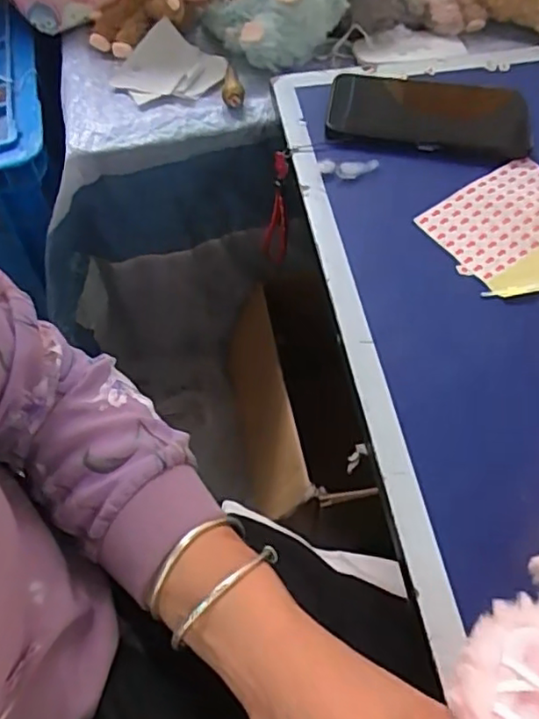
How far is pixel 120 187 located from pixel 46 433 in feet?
1.010

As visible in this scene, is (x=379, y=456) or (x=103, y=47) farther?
(x=103, y=47)

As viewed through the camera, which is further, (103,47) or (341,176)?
(103,47)

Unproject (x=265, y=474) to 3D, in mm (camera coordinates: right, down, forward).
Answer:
(-6, 125, 686)

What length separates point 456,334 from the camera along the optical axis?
1.378ft

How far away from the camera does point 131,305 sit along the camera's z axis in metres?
0.727

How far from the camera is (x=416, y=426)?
1.307ft

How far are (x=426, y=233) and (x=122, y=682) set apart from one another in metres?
0.354

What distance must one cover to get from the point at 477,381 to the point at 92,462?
0.809 ft

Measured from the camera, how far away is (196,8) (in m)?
0.583

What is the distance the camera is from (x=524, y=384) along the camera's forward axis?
397 mm

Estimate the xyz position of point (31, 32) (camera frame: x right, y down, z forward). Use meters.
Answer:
(-0.252, -0.346, 0.588)

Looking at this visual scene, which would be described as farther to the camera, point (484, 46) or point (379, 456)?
point (484, 46)

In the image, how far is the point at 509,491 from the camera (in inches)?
14.69

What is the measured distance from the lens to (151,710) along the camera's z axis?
0.337 m

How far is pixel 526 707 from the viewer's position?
25.8 cm

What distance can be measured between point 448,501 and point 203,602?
6.24 inches

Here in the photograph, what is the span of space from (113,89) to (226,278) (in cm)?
24.0

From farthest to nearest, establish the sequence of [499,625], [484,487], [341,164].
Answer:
[341,164] → [484,487] → [499,625]

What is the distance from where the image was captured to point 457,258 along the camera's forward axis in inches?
17.59

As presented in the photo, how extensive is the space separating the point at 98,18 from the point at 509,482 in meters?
0.549

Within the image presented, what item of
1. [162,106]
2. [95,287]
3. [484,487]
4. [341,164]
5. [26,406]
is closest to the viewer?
[26,406]

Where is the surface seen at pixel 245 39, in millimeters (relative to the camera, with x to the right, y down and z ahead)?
(-23, -311, 556)
